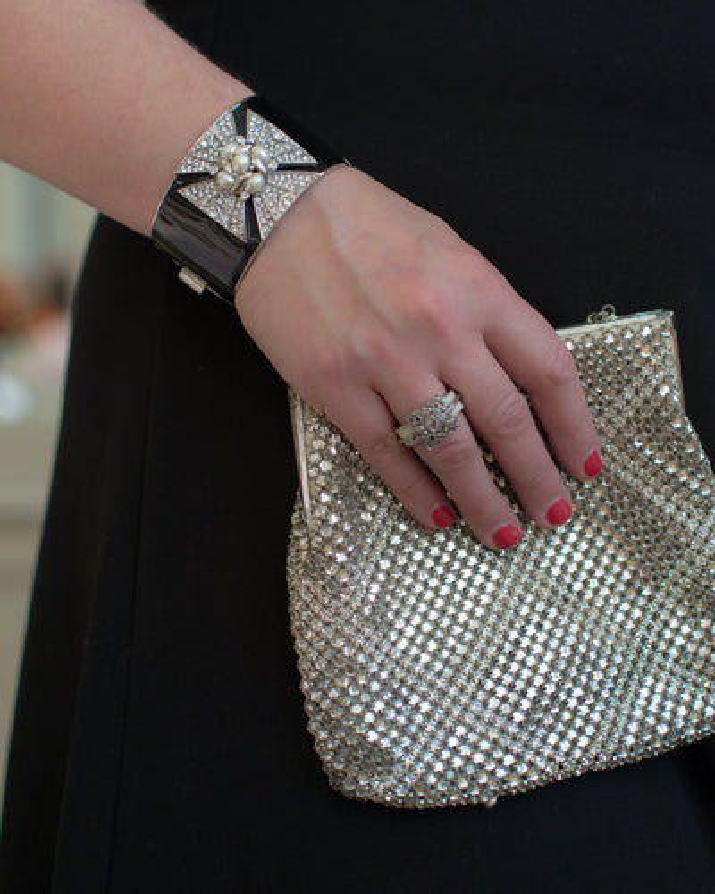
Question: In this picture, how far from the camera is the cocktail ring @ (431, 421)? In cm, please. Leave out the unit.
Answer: 45.4

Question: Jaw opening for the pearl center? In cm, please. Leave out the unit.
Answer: 1.8

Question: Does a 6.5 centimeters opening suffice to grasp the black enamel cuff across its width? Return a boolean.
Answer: true

